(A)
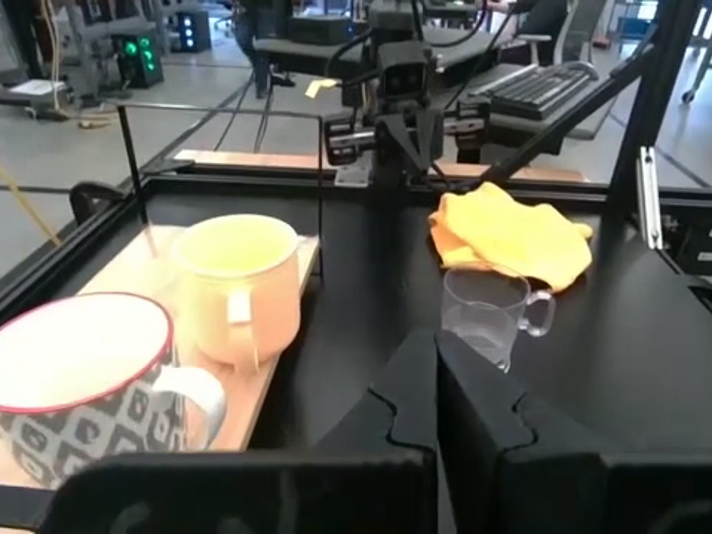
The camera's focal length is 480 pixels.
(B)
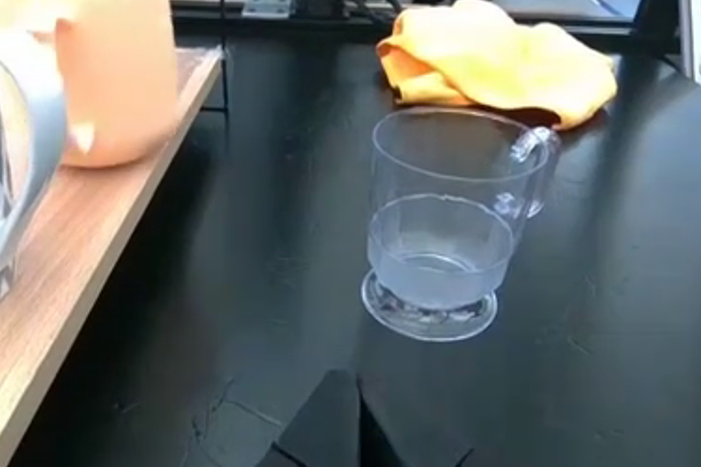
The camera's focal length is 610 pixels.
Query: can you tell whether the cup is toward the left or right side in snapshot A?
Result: left
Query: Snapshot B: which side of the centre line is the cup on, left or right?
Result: right
